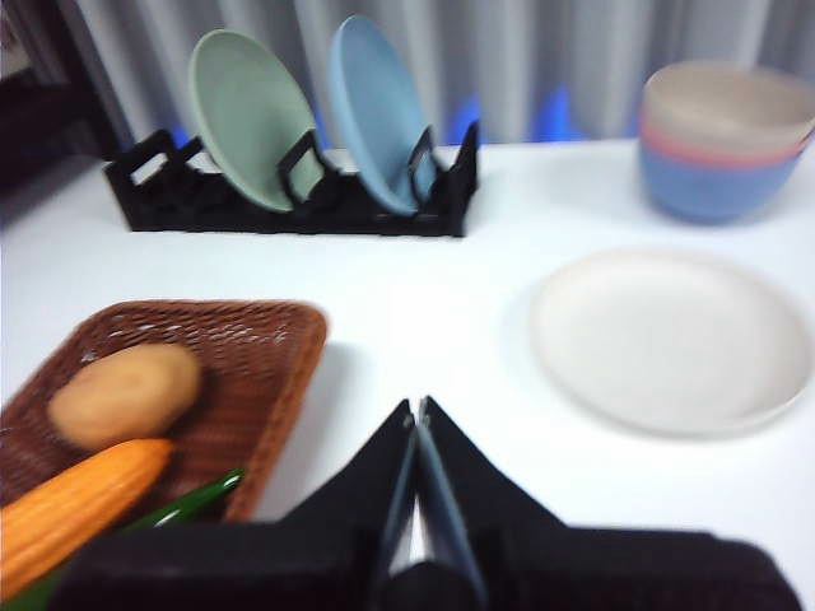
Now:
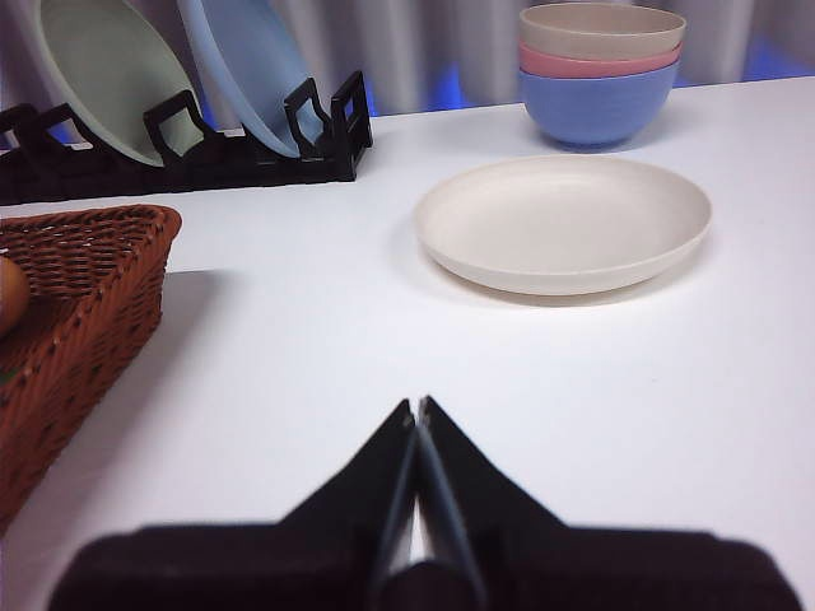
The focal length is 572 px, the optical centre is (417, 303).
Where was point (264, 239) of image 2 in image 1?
[384, 307]
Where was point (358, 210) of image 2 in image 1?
[469, 279]
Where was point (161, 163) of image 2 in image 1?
[287, 207]
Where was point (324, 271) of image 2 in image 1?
[441, 356]
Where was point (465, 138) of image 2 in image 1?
[572, 186]
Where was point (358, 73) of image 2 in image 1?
[474, 124]
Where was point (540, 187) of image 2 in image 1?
[649, 277]
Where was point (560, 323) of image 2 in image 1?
[662, 456]
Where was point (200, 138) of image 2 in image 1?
[320, 175]
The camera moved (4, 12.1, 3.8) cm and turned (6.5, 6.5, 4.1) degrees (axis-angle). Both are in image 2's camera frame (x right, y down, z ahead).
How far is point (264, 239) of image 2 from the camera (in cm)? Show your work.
Same point in image 1: (384, 307)
Lens distortion: small
Without the rotation = (384, 307) rotated by (-6.5, -6.5, -4.1) degrees = (320, 377)
Disparity in y = 377 - 239 = 138 px
Pixels from centre = 377 - 303 = 74 px
Depth = (focal length * move down - pixels from centre * move ahead) / disparity = (572 * 12.1 - 74 * 3.8) / 138 = (6921.2 - 281.2) / 138 = 6640 / 138 = 48.1 cm
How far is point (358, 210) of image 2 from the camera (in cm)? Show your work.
Same point in image 1: (469, 279)
Lens distortion: small
Without the rotation = (469, 279) rotated by (-6.5, -6.5, -4.1) degrees = (404, 343)
Disparity in y = 343 - 210 = 133 px
Pixels from centre = 343 - 303 = 40 px
Depth = (focal length * move down - pixels from centre * move ahead) / disparity = (572 * 12.1 - 40 * 3.8) / 133 = (6921.2 - 152) / 133 = 6769.2 / 133 = 50.9 cm
